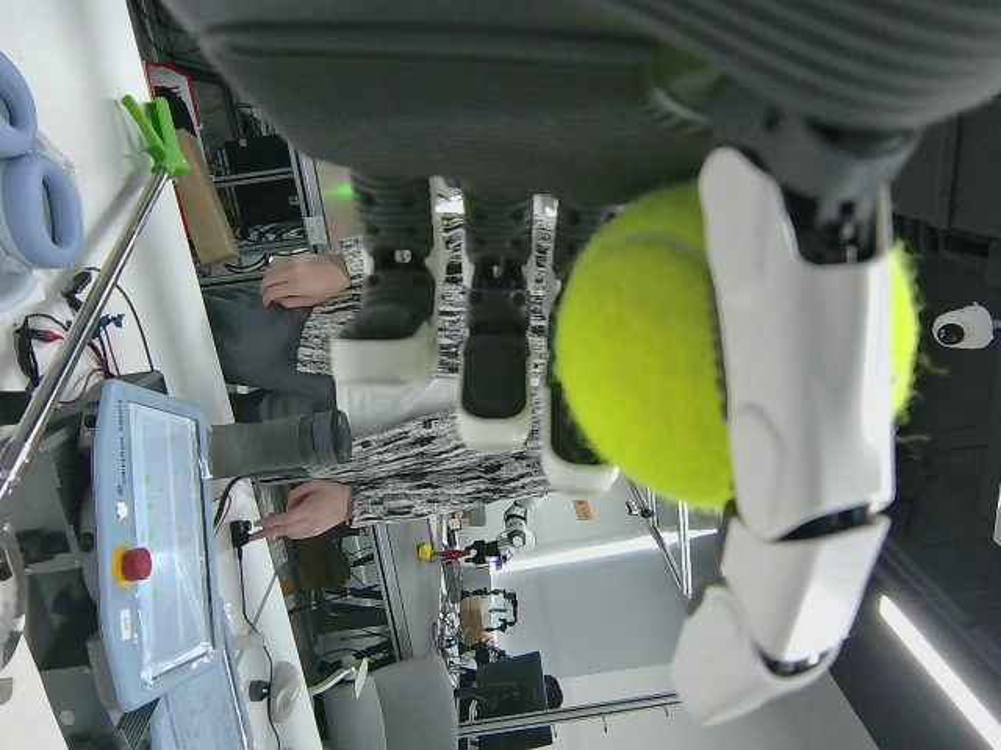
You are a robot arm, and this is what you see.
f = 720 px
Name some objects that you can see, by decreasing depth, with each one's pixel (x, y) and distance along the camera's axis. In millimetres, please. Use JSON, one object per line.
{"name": "dark gray cylinder", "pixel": [288, 442], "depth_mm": 977}
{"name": "blue foam ring", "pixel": [39, 203], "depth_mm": 623}
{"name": "blue foam ring", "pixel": [17, 135], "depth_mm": 606}
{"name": "green-tipped metal rod", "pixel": [14, 457], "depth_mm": 556}

